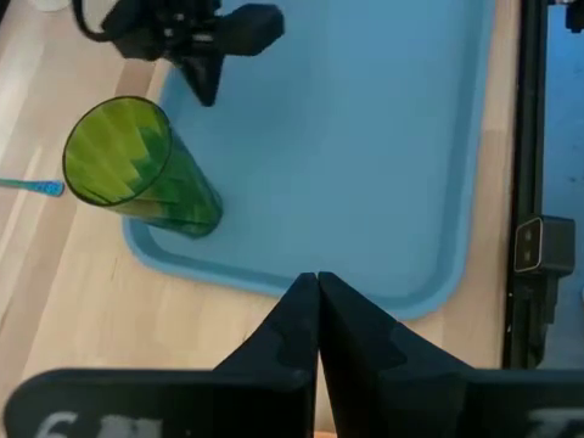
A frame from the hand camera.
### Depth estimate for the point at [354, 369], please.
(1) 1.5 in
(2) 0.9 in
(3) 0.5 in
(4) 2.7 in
(4)

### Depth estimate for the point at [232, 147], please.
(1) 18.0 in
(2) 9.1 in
(1)

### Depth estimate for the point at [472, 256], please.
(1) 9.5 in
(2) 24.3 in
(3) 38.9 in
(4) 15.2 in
(4)

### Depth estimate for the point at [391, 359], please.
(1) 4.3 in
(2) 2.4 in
(2)

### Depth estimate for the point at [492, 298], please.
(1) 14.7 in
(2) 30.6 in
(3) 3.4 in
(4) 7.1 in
(1)

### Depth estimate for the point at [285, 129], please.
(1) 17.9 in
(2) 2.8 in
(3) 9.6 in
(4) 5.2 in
(1)

